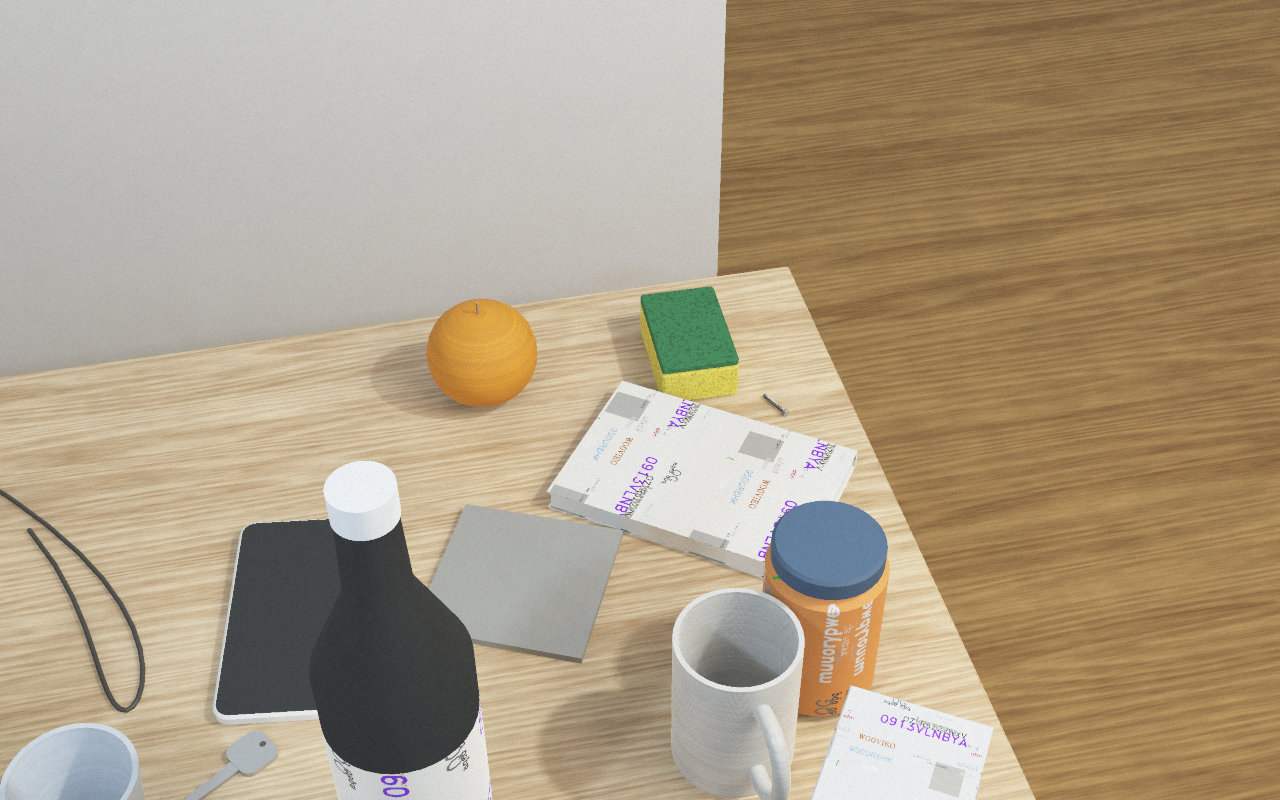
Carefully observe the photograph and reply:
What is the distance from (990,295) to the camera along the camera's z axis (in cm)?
220.9

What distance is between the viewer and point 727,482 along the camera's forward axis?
41.44 inches

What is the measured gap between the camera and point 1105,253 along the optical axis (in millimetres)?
2278

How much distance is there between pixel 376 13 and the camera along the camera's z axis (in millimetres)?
1299

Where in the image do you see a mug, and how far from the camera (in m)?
(736, 718), 0.841 m

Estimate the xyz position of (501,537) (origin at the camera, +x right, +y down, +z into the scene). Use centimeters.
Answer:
(-9.0, 9.0, 103.2)

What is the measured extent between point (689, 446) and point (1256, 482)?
1126 millimetres

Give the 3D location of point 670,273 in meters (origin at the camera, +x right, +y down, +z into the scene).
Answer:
(0.030, -0.124, 1.550)

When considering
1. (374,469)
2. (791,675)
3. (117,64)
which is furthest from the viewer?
(117,64)

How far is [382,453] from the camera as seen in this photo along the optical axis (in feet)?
3.599

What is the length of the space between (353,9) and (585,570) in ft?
1.805

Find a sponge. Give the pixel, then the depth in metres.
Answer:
(689, 343), 1.128 metres

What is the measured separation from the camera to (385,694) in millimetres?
699

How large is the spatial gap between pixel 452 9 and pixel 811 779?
72.4cm

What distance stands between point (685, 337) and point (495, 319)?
0.455 ft

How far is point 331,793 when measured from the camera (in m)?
0.896

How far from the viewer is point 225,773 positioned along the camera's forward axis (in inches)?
35.53

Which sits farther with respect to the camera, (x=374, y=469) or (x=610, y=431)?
(x=610, y=431)

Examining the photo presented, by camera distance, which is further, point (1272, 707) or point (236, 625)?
point (1272, 707)
